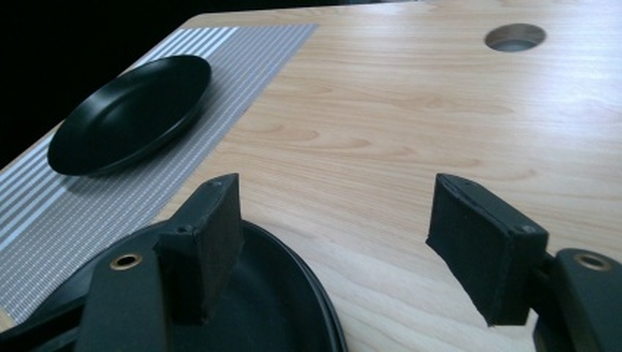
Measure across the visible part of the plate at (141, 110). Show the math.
Real size: about 20.4 cm
Edge pixels: (52, 166), (210, 68)
Size in the image = sqrt((210 - 52)^2 + (166 - 68)^2) = 186 px
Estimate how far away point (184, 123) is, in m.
0.328
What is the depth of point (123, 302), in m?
0.055
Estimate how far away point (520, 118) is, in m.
0.241
